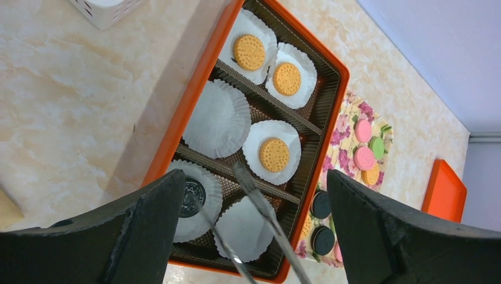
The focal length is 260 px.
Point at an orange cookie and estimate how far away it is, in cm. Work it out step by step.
Position in the image: (249, 52)
Opposite edges: (249, 34), (249, 70)
Size in pixels = 70 - 34 = 36 px
True size ~ 4.8 cm
Depth = focal length * true size / size in pixels = 260 * 4.8 / 36 = 34.7 cm
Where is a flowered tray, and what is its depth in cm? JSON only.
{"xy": [357, 110], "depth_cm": 48.7}
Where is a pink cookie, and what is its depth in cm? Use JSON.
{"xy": [364, 158], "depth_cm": 47.7}
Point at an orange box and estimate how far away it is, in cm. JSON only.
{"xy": [280, 21], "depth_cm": 33.6}
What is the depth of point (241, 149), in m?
0.34
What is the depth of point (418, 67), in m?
0.62
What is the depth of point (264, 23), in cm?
34.6
